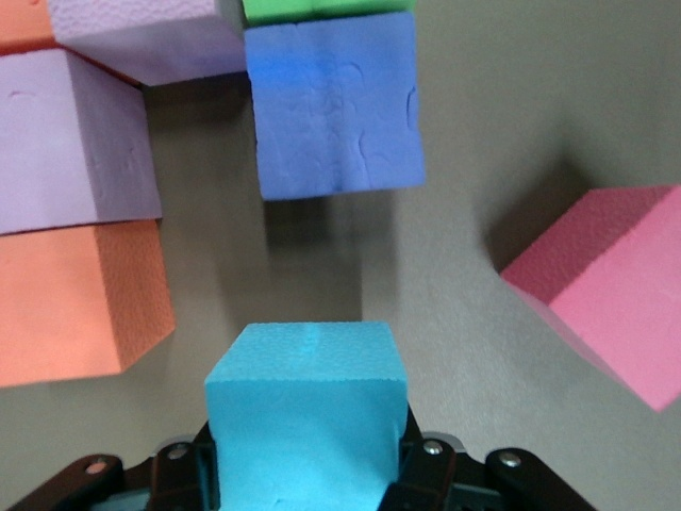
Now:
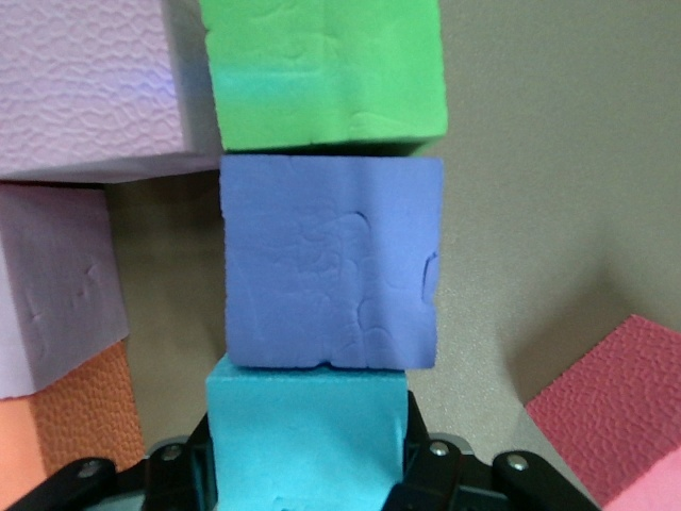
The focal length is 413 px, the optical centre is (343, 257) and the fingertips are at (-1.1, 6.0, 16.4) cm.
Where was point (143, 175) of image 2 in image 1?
[174, 72]
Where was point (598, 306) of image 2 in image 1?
[560, 183]
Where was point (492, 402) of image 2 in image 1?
[471, 272]
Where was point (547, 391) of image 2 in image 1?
[518, 259]
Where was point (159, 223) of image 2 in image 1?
[185, 119]
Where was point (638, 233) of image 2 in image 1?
[592, 118]
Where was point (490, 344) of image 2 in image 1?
[468, 220]
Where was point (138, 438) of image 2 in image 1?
[169, 308]
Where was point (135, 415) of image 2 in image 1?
[167, 288]
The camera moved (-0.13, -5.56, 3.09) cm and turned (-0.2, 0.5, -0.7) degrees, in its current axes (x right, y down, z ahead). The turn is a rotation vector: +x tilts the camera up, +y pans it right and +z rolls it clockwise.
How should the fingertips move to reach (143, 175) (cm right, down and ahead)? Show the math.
Same point in image 1: (174, 72)
Lens distortion: small
Without the rotation = (174, 72) rotated by (0.2, -0.5, 0.7) degrees = (172, 68)
Shift in y = 68 - 175 = -107 px
Pixels from centre = 68 - 257 = -189 px
Depth = (focal length * move down - pixels from centre * move ahead) / shift = (413 * (-5.56) - (-189) * 3.09) / (-107) = (-2296.28 - (-584.01)) / (-107) = -1712.27 / (-107) = 16.0 cm
Right of the camera = (x - centre x) * depth / focal length = (143 - 343) * 16.0 / 413 = -7.7 cm
Down from the camera = (y - centre y) * depth / focal length = (175 - 257) * 16.0 / 413 = -3.2 cm
From the fingertips = (right, down, depth) - fingertips = (-7.7, -3.2, 16.0) - (-1.1, 6.0, 16.4) = (-6.6, -9.2, -0.4) cm
Is that point where the fingertips would close? no
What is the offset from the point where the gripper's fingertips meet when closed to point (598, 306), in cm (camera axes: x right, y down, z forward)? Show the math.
Same point in image 1: (560, 183)
Lens distortion: small
Without the rotation = (560, 183) rotated by (0.2, -0.5, 0.7) degrees = (556, 184)
Shift in y = 184 - 306 = -122 px
Pixels from centre = 184 - 257 = -73 px
Depth = (focal length * move down - pixels from centre * move ahead) / shift = (413 * (-5.56) - (-73) * 3.09) / (-122) = (-2296.28 - (-225.57)) / (-122) = -2070.71 / (-122) = 17.0 cm
Right of the camera = (x - centre x) * depth / focal length = (598 - 343) * 17.0 / 413 = 10.5 cm
Down from the camera = (y - centre y) * depth / focal length = (306 - 257) * 17.0 / 413 = 2.0 cm
From the fingertips = (right, down, depth) - fingertips = (10.5, 2.0, 17.0) - (-1.1, 6.0, 16.4) = (11.6, -4.0, 0.6) cm
Is that point where the fingertips would close? no
